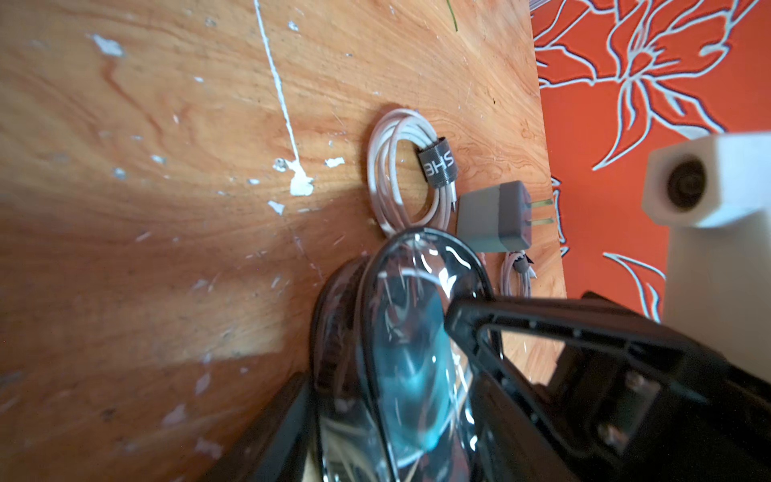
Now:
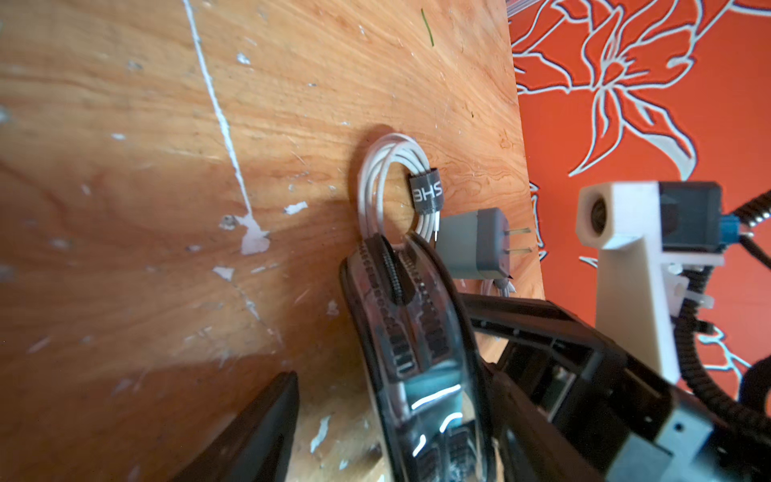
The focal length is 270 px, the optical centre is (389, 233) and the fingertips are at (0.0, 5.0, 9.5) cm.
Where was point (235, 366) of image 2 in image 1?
[284, 290]
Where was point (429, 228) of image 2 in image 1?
[446, 201]
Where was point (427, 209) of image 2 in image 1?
[441, 181]
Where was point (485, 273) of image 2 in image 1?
[507, 242]
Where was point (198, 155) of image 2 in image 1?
[257, 104]
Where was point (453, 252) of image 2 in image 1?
[476, 224]
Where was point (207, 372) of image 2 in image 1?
[263, 289]
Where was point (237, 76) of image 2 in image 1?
[288, 40]
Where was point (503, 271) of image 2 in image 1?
[525, 242]
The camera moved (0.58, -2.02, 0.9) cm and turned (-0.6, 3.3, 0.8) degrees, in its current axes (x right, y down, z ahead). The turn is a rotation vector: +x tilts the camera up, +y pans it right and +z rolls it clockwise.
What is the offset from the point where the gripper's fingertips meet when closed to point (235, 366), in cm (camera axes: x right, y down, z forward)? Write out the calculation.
Match in image 1: (284, 290)
Lens distortion: small
With the camera's turn undone = (284, 290) rotated by (0.6, -3.3, -0.8) degrees = (267, 290)
Parallax in y = 290 - 366 = -76 px
Pixels from centre = 290 - 233 = 57 px
Depth = (focal length * move down - pixels from centre * move ahead) / parallax = (270 * (-2.02) - 57 * 0.9) / (-76) = (-545.4 - 51.3) / (-76) = -596.7 / (-76) = 7.9 cm
Right of the camera: about -4.5 cm
Down from the camera: about 3.6 cm
Offset = (right, down, depth) - fingertips = (-4.5, 3.6, 7.9) - (0.0, 5.0, 9.5) = (-4.5, -1.4, -1.6) cm
If I closed now, would that point be between the fingertips? no
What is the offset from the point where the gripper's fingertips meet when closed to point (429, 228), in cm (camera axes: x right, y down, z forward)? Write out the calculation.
Match in image 1: (446, 201)
Lens distortion: small
With the camera's turn undone = (446, 201) rotated by (0.6, -3.3, -0.8) degrees = (430, 198)
Parallax in y = 198 - 228 = -30 px
Pixels from centre = 198 - 233 = -35 px
Depth = (focal length * move down - pixels from centre * move ahead) / parallax = (270 * (-2.02) - (-35) * 0.9) / (-30) = (-545.4 - (-31.5)) / (-30) = -513.9 / (-30) = 17.1 cm
Right of the camera = (x - centre x) * depth / focal length = (429 - 389) * 17.1 / 270 = 2.5 cm
Down from the camera = (y - centre y) * depth / focal length = (228 - 233) * 17.1 / 270 = -0.3 cm
Offset = (right, down, depth) - fingertips = (2.5, -0.3, 17.1) - (0.0, 5.0, 9.5) = (2.5, -5.3, 7.6) cm
If I closed now, would that point be between the fingertips? no
